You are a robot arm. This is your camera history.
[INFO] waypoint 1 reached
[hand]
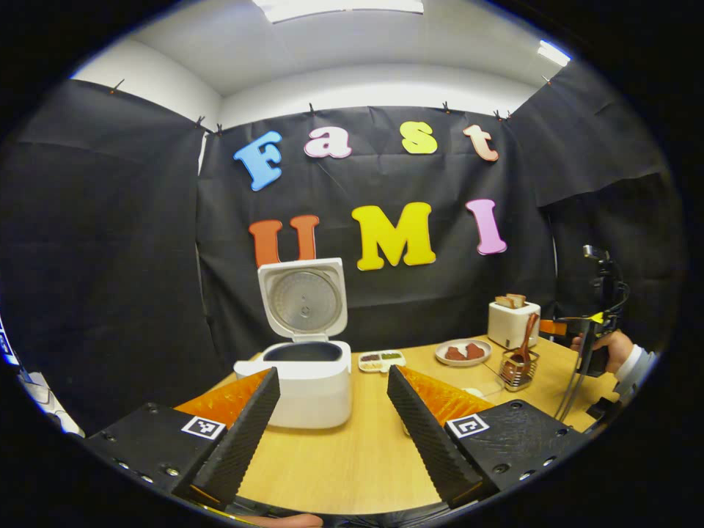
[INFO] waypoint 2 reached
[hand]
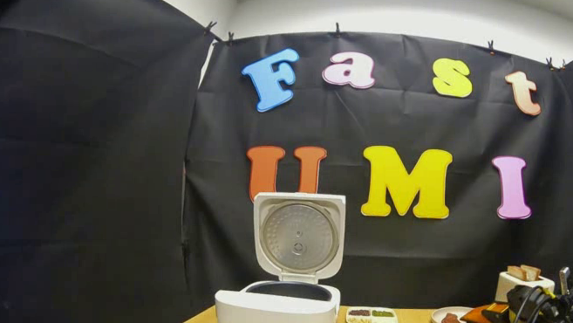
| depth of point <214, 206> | 105 cm. |
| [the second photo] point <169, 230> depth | 97 cm. |
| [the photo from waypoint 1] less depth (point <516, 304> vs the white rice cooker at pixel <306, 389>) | The white rice cooker at pixel <306, 389>. |
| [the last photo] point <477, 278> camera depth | 76 cm. |
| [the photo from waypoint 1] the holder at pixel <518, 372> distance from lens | 37 cm. |
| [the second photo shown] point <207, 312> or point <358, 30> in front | Point <207, 312>. |
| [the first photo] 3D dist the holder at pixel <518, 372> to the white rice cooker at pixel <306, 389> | 46 cm. |
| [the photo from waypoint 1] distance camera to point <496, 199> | 89 cm. |
